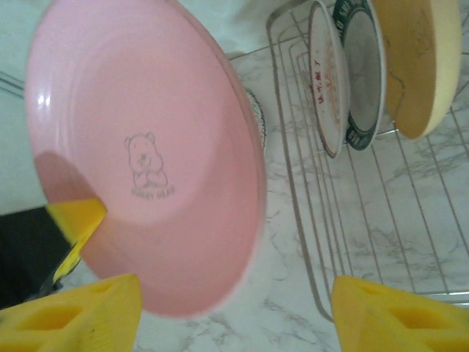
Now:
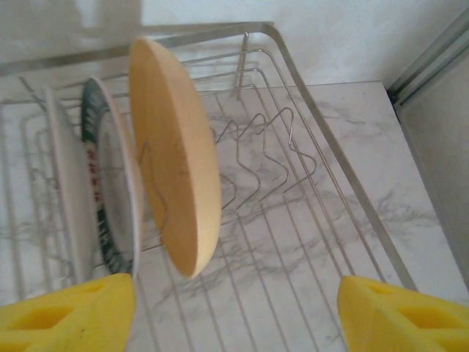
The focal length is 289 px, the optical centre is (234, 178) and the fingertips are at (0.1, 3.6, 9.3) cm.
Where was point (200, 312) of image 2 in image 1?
[433, 190]
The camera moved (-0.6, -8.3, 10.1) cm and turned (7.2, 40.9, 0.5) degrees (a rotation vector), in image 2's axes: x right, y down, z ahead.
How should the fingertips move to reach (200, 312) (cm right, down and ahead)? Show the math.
Match in image 1: (433, 190)
Lens distortion: small
Without the rotation = (433, 190) rotated by (-7.2, -40.9, -0.5) degrees = (203, 222)
Disparity in y = 222 - 312 = -90 px
Pixels from centre = 222 - 178 = 44 px
Depth = (focal length * move down - pixels from centre * move ahead) / disparity = (289 * (-8.3) - 44 * 10.1) / (-90) = (-2398.7 - 444.4) / (-90) = -2843.1 / (-90) = 31.6 cm
Right of the camera = (x - centre x) * depth / focal length = (200 - 234) * 31.6 / 289 = -3.7 cm
Down from the camera = (y - centre y) * depth / focal length = (312 - 178) * 31.6 / 289 = 14.7 cm
From the fingertips = (right, down, depth) - fingertips = (-3.7, 14.7, 31.6) - (0.1, 3.6, 9.3) = (-3.8, 11.1, 22.3) cm
Between the fingers? no
